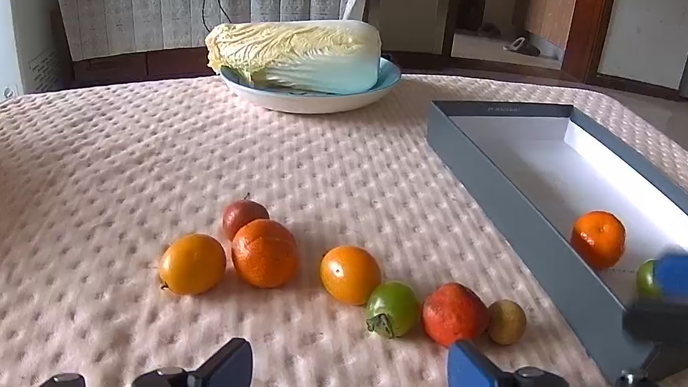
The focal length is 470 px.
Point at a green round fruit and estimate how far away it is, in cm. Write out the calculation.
Location: (392, 306)
Opposite edges: (392, 281), (392, 337)
Size in the image = 337 - 281 = 56 px
Actual size: about 2.9 cm
Distance = focal length * actual size / size in the image = 470 * 2.9 / 56 = 24.3 cm
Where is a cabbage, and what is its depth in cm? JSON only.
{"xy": [308, 55], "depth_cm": 46.6}
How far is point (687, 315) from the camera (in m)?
0.12
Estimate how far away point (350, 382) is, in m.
0.22
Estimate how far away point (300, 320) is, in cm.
24.9
